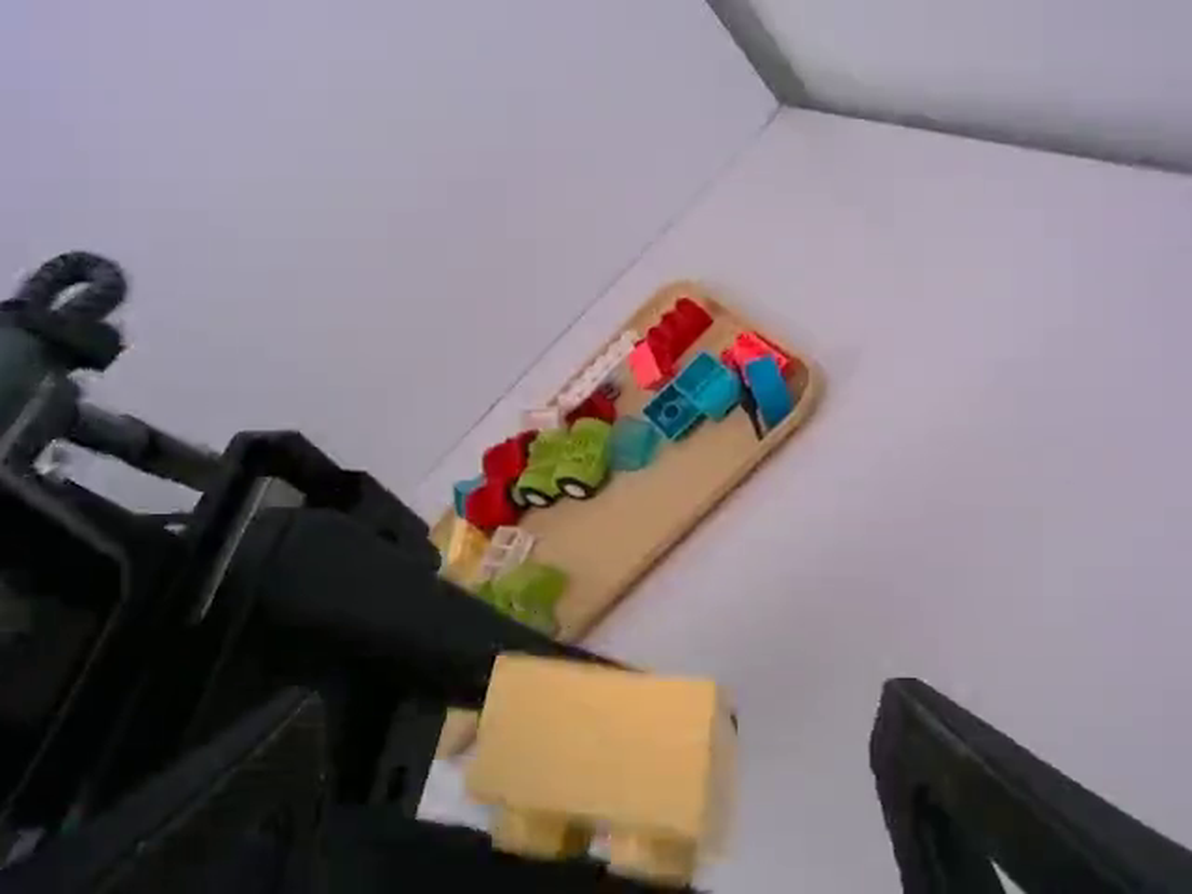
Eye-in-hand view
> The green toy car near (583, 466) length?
Estimated 0.062 meters.
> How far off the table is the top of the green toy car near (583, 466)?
It reaches 0.029 meters.
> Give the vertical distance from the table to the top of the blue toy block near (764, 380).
Its top is 0.036 meters up.
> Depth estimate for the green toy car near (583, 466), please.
About 0.554 meters from the camera.
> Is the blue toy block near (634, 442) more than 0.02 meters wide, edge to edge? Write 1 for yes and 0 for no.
1
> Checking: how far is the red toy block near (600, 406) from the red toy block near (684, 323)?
My estimate is 0.095 meters.
